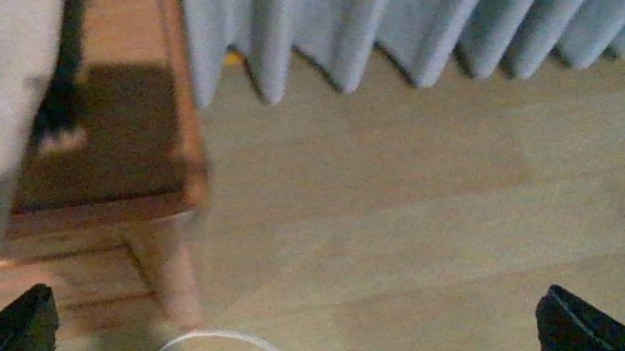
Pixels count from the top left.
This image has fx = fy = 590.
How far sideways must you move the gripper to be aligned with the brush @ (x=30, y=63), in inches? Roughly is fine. 5 to the left
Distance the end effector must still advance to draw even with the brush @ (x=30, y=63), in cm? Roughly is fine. 22
